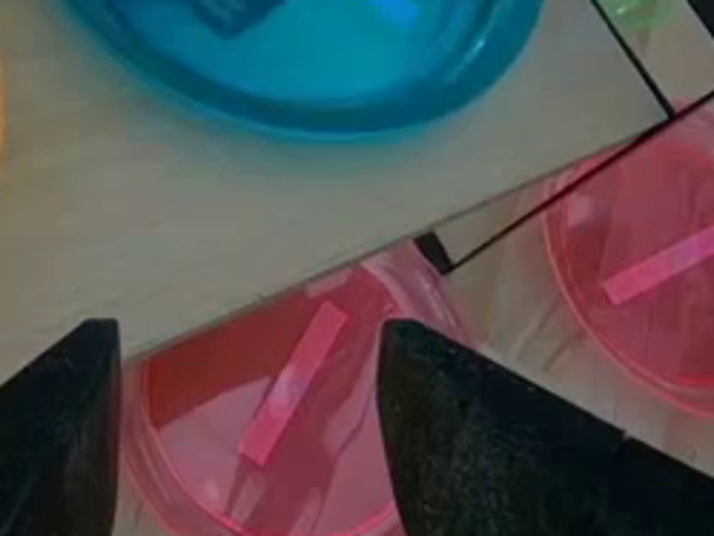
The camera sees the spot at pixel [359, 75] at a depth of 26.4 cm.
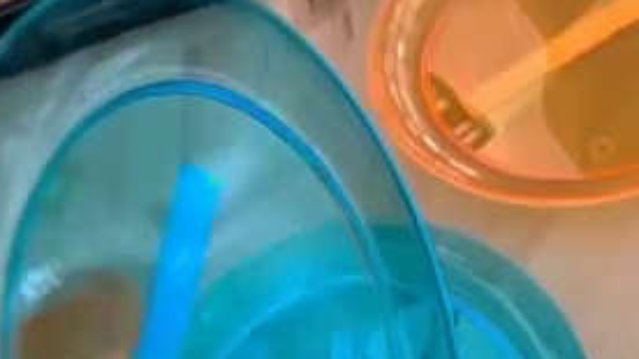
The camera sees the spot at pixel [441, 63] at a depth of 29.7 cm.
